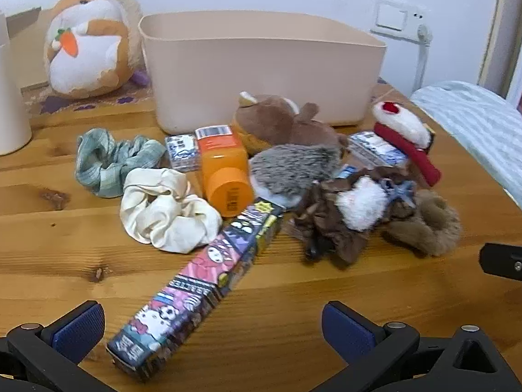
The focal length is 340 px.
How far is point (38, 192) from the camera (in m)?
0.312
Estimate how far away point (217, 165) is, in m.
0.265
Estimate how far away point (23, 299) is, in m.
0.221
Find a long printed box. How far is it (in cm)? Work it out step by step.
Location: (195, 289)
Edges: (184, 268), (219, 302)
Size in pixels = √((219 - 184)² + (302 - 268)²) = 49 px
True size ≈ 3.2 cm
Distance from the camera = focal length · true size / size in pixels = 340 · 3.2 / 49 = 22.2 cm
